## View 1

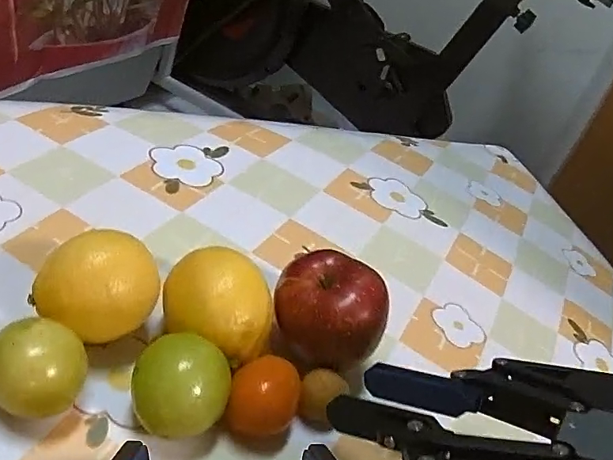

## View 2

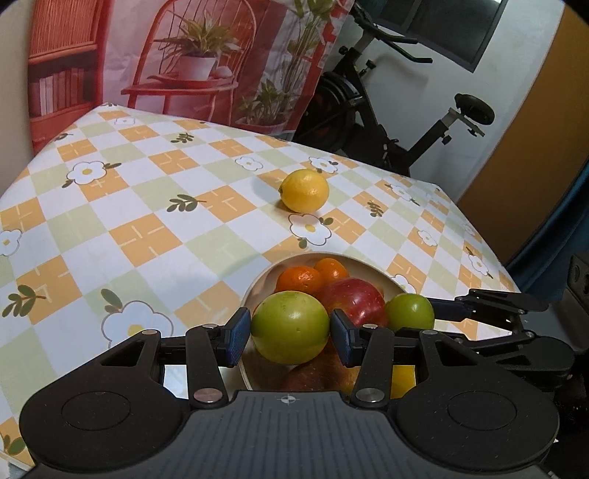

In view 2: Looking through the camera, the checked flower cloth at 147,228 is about 25.0 cm away.
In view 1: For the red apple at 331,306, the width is 6.0 cm.
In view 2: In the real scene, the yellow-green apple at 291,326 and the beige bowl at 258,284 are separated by 8.5 cm, point to point.
